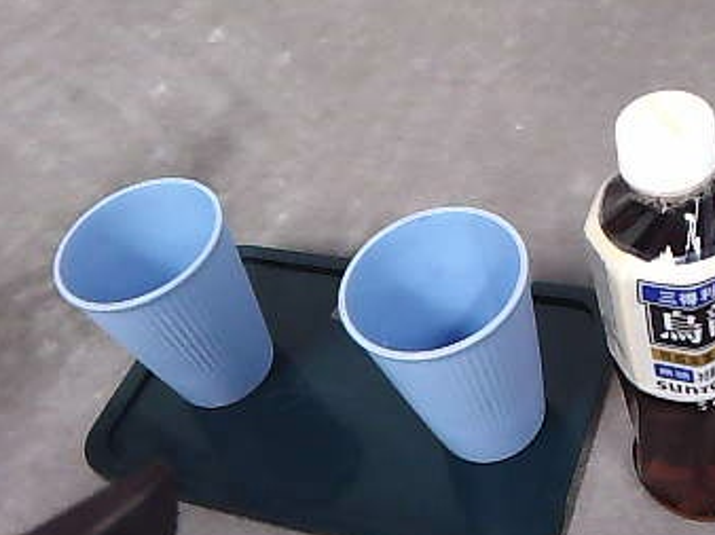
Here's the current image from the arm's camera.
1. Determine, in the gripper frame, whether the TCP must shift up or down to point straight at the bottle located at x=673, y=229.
down
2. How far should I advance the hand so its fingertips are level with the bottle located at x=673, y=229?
about 17.9 cm
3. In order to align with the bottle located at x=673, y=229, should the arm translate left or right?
right
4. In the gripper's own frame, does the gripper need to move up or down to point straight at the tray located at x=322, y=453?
down
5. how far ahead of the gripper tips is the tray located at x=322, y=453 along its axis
about 30.9 cm
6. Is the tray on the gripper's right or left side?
left
